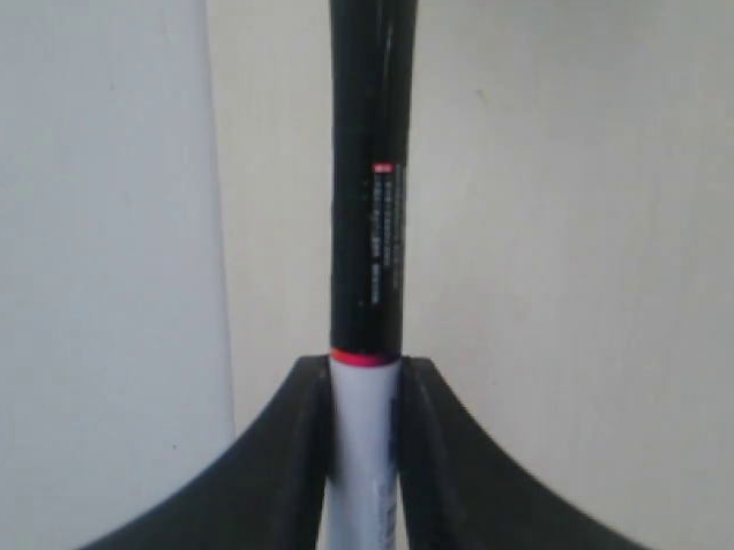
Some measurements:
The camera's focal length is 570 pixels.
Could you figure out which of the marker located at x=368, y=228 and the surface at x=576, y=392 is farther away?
The surface at x=576, y=392 is further away.
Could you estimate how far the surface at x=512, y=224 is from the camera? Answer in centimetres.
16.1 centimetres, roughly.
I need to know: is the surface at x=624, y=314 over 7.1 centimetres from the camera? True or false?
true
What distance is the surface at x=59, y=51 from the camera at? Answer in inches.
That's 8.0 inches.
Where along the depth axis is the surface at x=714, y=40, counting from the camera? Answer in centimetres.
Approximately 11.6 centimetres.
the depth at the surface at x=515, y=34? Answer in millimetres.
Around 146 millimetres.
